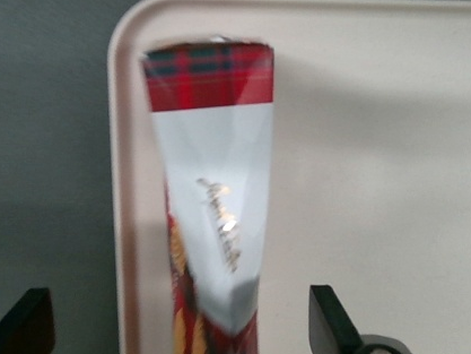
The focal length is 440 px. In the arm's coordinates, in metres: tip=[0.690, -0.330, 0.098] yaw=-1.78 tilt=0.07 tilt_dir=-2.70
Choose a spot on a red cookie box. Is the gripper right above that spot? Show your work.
Red cookie box: pixel (212, 201)
Going straight down, the gripper lands at: (177, 291)
Gap right in the image ≈ 0.013 m
Gap up in the image ≈ 0.038 m
Image right, in the arm's axes = (cos(yaw), sin(yaw)) = (cos(-1.78), sin(-1.78)) = (-0.208, -0.978)
Image up, in the arm's axes = (-sin(yaw), cos(yaw)) = (0.978, -0.208)
Move = gap right · image right + gap up · image up = 0.013 · (-0.208, -0.978) + 0.038 · (0.978, -0.208) = (0.034, -0.021) m
New position = tip + move = (0.690, -0.330) + (0.034, -0.021) = (0.724, -0.351) m
Length of the move = √(0.034² + (-0.021)²) = 0.040 m
Lined up (within 0.02 m)? 0.040 ≥ 0.02, so no
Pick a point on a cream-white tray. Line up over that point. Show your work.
Cream-white tray: pixel (410, 156)
Going straight down, the gripper lands at: (177, 291)
Gap right in the image ≈ 0.133 m
Gap up in the image ≈ 0.026 m
Image right, in the arm's axes = (cos(yaw), sin(yaw)) = (cos(-1.78), sin(-1.78)) = (-0.208, -0.978)
Image up, in the arm's axes = (-sin(yaw), cos(yaw)) = (0.978, -0.208)
Move = gap right · image right + gap up · image up = 0.133 · (-0.208, -0.978) + 0.026 · (0.978, -0.208) = (-0.002, -0.135) m
New position = tip + move = (0.690, -0.330) + (-0.002, -0.135) = (0.688, -0.465) m
Length of the move = √((-0.002)² + (-0.135)²) = 0.135 m
Lined up before moving (within 0.02 m)? 0.135 ≥ 0.02, so no
